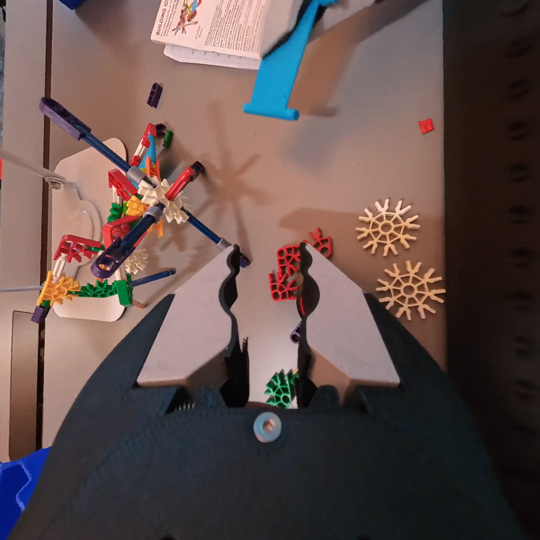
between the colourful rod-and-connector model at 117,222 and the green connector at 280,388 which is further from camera green connector
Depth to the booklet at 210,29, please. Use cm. 20
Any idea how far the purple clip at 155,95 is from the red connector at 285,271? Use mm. 243
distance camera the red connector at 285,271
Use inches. 7
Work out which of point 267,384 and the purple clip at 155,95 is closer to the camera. point 267,384
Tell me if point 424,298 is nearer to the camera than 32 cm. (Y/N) Y
